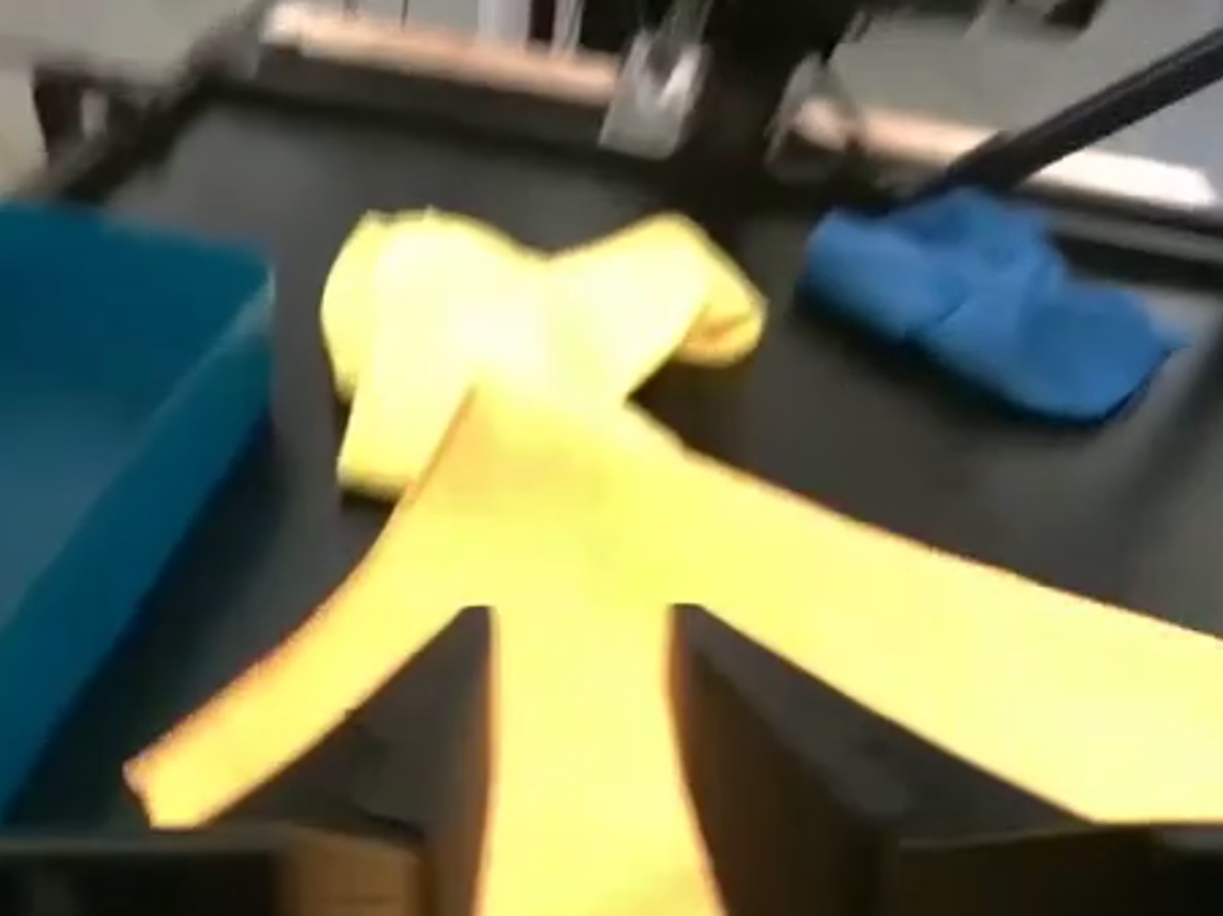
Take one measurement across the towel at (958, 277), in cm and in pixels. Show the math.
Real size ≈ 18.3 cm
Opposite edges: (835, 214), (1152, 376)
Apparent size = √((1152 - 835)² + (376 - 214)²) = 356 px
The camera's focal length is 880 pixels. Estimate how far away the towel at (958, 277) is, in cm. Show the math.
Depth = focal length × real size / apparent size = 880 × 18.3 / 356 = 45.2 cm
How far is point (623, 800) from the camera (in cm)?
28.1
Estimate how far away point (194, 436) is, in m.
0.325
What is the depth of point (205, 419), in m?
0.333
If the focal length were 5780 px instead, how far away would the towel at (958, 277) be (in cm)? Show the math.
Depth = focal length × real size / apparent size = 5780 × 18.3 / 356 = 297.1 cm
